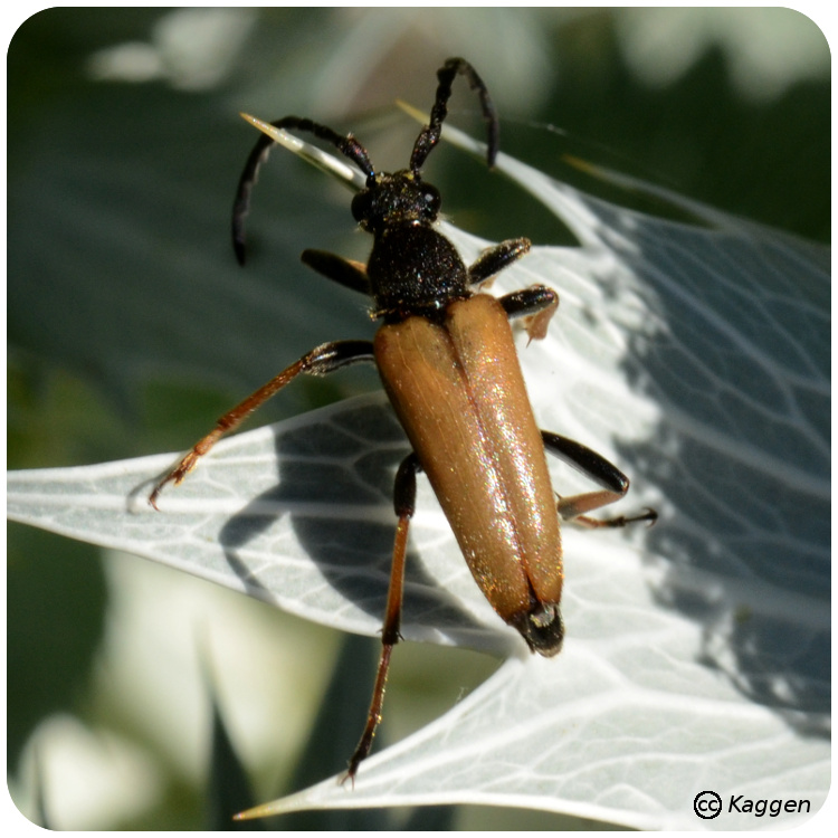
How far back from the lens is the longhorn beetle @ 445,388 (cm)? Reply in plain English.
Somewhere near 3.6 cm.
